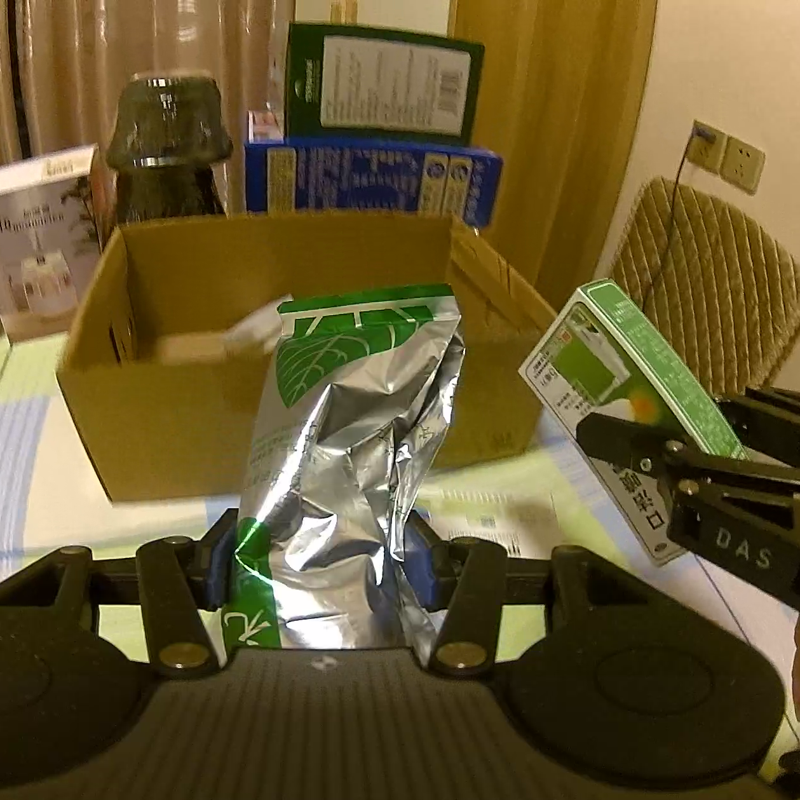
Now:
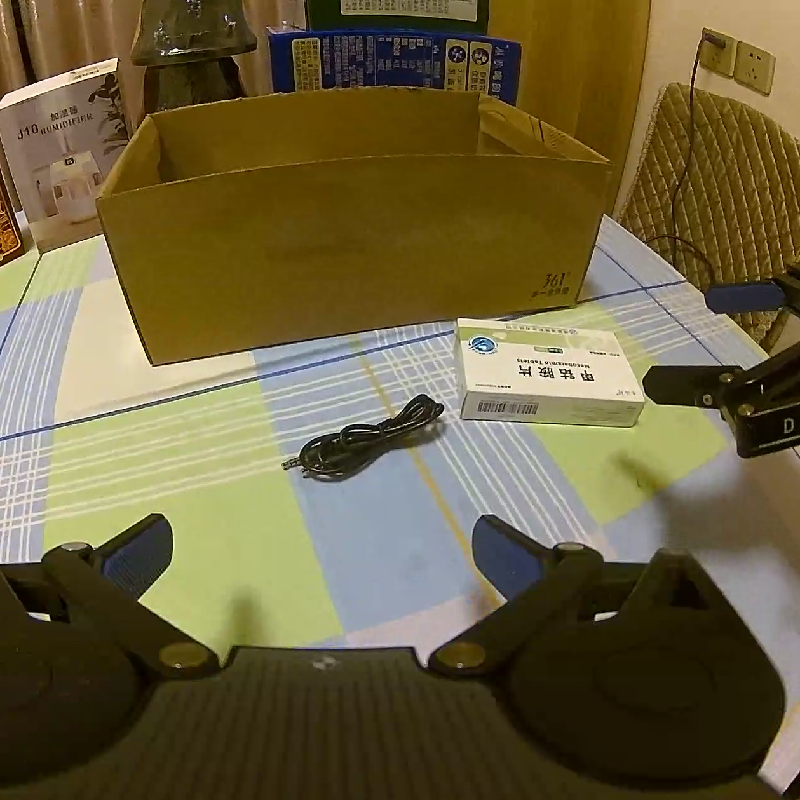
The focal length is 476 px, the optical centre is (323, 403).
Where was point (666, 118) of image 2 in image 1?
[646, 213]
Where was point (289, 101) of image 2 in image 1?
[259, 227]
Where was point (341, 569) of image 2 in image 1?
hidden
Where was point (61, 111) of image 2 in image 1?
[33, 208]
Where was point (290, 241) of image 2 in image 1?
[240, 416]
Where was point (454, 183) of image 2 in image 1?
hidden
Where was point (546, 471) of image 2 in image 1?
hidden
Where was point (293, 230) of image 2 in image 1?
[243, 407]
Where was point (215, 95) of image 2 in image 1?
[185, 205]
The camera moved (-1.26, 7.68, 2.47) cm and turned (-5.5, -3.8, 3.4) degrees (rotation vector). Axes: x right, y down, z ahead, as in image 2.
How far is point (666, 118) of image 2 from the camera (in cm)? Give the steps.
In image 1: (646, 213)
Lens distortion: too large to triangulate
Estimated depth: about 60.3 cm
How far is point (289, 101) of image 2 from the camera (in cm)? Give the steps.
In image 1: (259, 227)
Lens distortion: too large to triangulate
Estimated depth: about 37.3 cm
